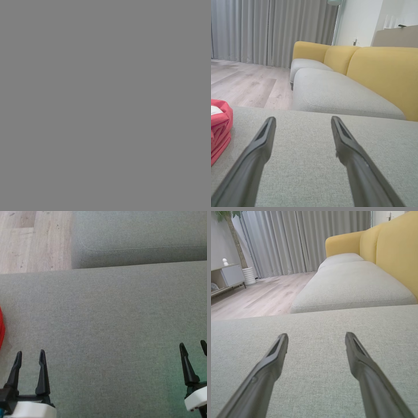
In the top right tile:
The point at (308, 55) is less than 600 cm from camera, true? Format: JSON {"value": true}
Distance of the point at (228, 93) from the lens? (Unit: cm) Format: JSON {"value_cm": 145}
Let me know the depth of the point at (302, 45). (Unit: cm) Format: JSON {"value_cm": 275}
Please tell me the depth of the point at (373, 30) as seen from the camera. (Unit: cm) Format: JSON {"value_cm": 184}
